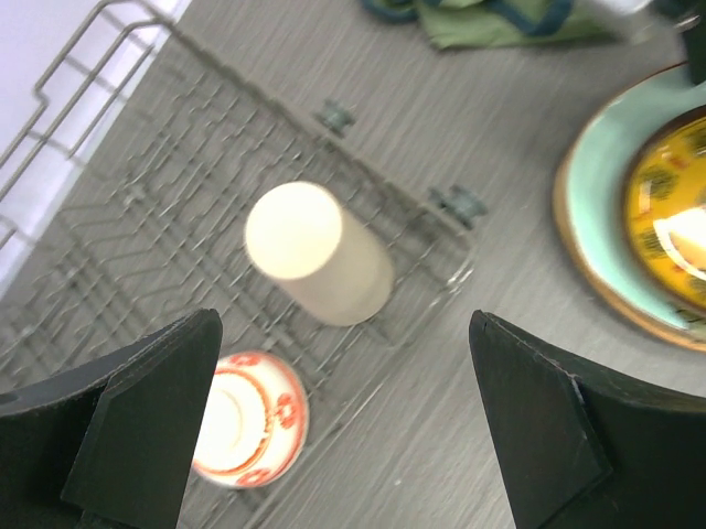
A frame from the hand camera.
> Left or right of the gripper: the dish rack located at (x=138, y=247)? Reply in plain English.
Left.
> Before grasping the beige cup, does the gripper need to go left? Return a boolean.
true
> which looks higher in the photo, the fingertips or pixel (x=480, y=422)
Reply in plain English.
The fingertips are higher in the photo.
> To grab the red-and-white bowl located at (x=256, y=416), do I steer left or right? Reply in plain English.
Should be left.
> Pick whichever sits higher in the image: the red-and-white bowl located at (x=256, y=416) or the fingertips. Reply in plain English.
The fingertips are higher in the image.
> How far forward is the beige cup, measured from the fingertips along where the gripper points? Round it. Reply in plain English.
9 cm forward.
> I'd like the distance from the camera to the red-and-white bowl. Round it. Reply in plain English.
That's 33 cm.
